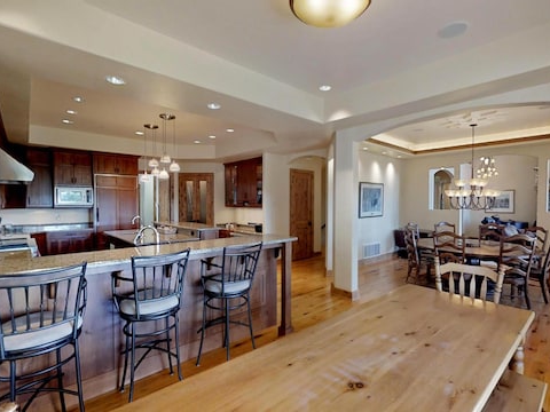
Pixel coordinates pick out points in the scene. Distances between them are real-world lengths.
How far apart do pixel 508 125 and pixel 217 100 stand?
5254 millimetres

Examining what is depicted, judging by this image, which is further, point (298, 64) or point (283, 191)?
point (283, 191)

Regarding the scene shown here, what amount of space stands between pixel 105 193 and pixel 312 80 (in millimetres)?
5231

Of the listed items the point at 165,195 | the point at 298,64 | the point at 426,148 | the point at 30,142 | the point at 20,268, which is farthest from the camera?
the point at 165,195

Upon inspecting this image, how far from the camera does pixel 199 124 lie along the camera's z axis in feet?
18.2

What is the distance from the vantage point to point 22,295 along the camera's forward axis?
7.18ft

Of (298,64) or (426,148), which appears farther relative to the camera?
(426,148)

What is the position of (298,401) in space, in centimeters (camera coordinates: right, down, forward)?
(8, 63, 102)

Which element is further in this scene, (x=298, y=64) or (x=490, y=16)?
(x=298, y=64)

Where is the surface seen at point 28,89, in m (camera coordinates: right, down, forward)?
(-2.33, -1.10, 3.09)

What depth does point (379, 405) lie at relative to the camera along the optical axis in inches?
38.9

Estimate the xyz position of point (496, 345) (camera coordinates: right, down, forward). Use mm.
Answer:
(997, 625, 1367)

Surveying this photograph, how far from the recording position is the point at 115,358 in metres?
2.54

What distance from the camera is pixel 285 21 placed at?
239 centimetres

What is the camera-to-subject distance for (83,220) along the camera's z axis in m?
6.75

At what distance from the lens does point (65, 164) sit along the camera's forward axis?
635 centimetres

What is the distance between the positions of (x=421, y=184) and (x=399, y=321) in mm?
7284

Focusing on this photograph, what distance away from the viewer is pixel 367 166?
7145 mm

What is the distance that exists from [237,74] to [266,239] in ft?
5.69

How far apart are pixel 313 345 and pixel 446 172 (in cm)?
871

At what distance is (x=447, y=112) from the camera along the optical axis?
3420 millimetres

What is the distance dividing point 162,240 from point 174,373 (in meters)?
2.13

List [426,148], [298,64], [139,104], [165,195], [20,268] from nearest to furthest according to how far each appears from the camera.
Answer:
[20,268] → [298,64] → [139,104] → [426,148] → [165,195]
